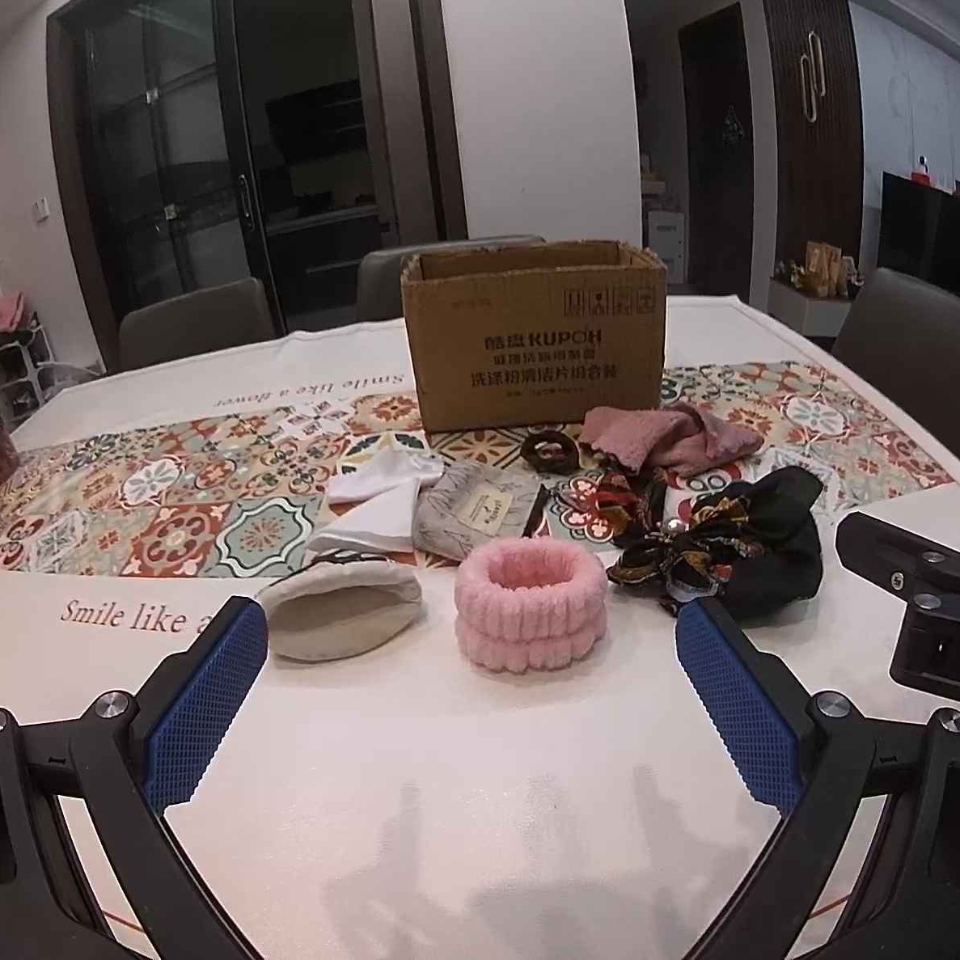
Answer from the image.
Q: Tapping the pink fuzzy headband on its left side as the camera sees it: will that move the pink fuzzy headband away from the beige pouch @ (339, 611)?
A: yes
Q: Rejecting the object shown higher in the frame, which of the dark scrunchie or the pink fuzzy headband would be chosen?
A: the pink fuzzy headband
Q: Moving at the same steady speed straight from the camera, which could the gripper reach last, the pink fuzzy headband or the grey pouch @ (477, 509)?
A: the grey pouch
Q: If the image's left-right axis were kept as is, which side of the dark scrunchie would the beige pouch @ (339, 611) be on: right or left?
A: left
